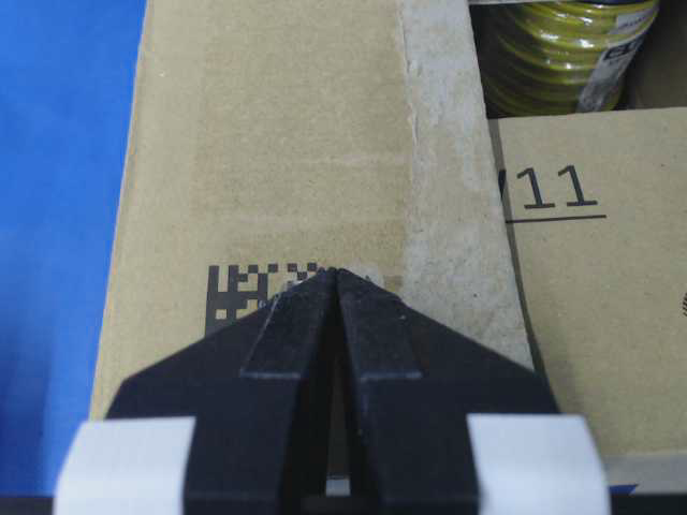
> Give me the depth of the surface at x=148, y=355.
15.1 cm
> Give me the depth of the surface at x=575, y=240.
16.7 cm
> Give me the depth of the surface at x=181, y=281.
15.9 cm
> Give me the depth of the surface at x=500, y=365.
10.0 cm
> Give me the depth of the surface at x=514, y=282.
15.5 cm
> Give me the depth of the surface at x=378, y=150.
17.3 cm
